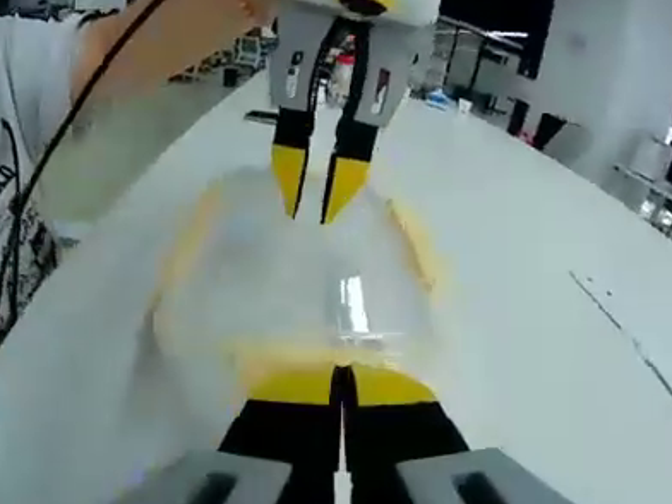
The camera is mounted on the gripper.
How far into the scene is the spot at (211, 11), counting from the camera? 8.9 inches
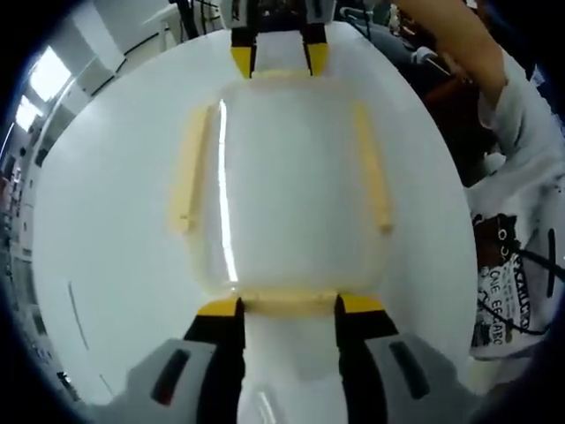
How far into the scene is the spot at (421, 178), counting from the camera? 5.5 inches
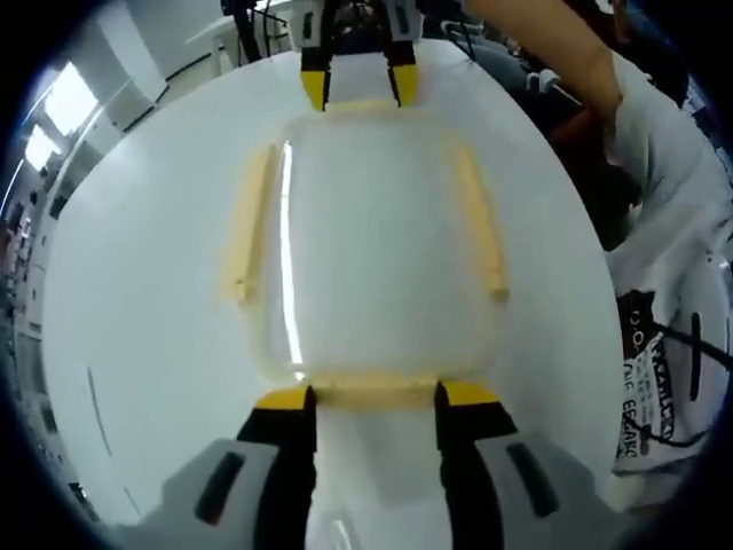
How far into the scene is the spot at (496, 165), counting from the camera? 6.3 inches
